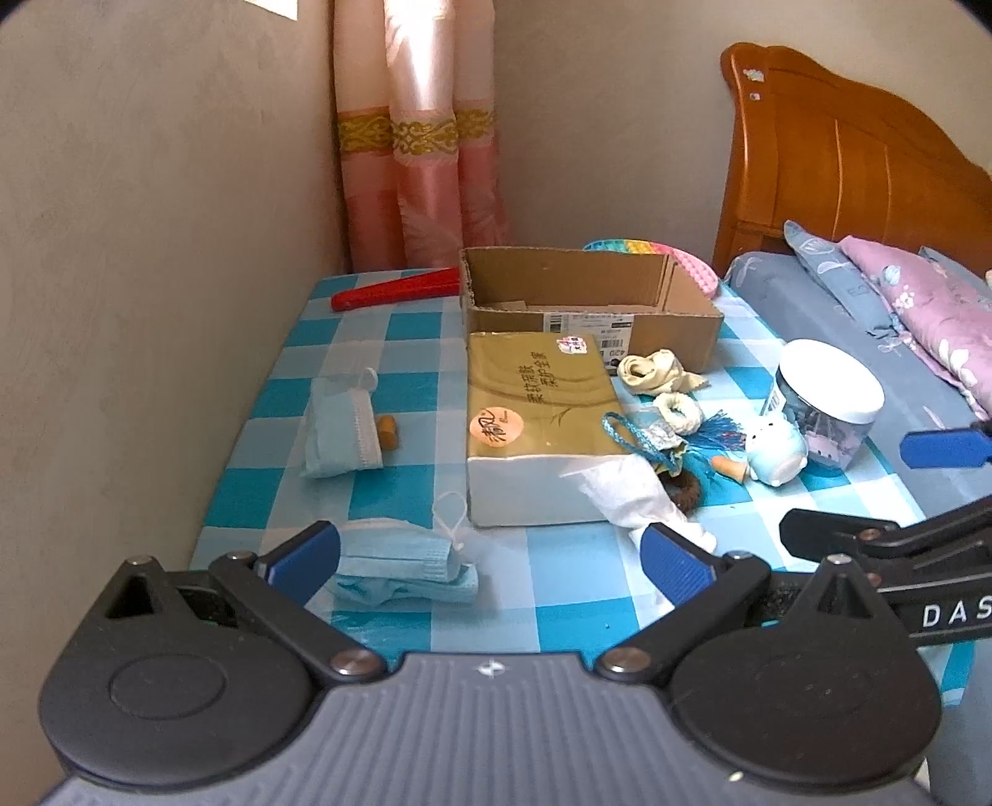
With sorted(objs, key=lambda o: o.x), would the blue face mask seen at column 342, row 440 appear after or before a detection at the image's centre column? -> Before.
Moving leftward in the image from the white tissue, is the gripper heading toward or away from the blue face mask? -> Toward.
